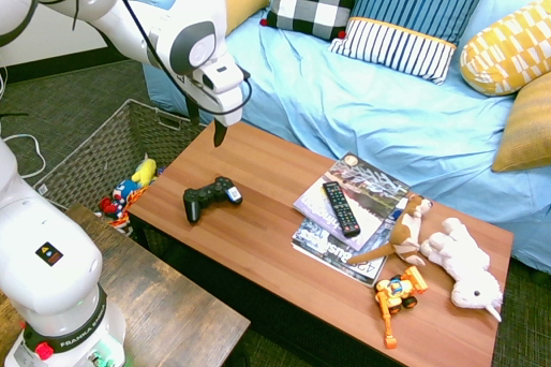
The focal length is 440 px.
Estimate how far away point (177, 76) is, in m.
0.945
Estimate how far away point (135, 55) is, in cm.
74.4
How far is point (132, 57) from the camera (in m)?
0.755
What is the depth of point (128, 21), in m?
0.723
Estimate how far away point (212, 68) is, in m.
0.817
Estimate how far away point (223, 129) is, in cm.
93.4
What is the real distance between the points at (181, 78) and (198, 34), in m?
0.235
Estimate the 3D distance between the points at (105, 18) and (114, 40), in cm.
22.4
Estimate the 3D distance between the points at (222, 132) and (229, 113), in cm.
10.4
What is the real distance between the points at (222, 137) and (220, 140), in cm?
0.7
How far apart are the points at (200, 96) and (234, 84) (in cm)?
10.6
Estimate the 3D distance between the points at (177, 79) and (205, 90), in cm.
10.5
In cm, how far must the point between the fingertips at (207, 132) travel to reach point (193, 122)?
4.2
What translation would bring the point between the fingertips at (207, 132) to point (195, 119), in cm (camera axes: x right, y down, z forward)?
-2.8, -3.0, 1.1
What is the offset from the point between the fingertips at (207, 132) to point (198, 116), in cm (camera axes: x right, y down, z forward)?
-2.1, -3.8, 1.2
